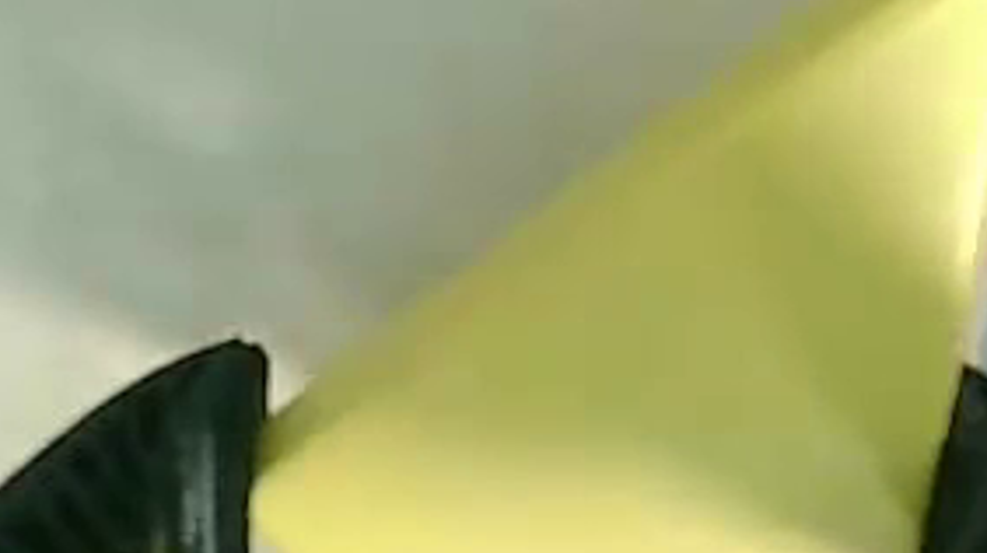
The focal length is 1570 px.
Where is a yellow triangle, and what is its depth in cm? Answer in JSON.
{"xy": [614, 484], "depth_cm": 10.8}
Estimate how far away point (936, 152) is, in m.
0.097
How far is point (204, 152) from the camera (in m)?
0.124
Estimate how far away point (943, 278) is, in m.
0.100
